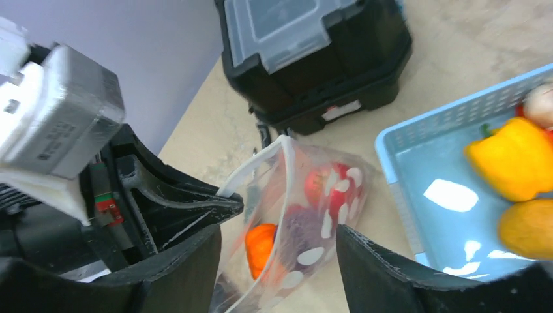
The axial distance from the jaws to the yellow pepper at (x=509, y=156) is 0.131 metres.
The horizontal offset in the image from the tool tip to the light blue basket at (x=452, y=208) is 0.224 metres right.
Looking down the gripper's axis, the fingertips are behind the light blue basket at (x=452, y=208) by 0.139 metres.
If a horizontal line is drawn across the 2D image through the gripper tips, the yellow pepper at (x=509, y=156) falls above it.
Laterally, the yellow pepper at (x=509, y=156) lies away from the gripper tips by 0.242 metres right.
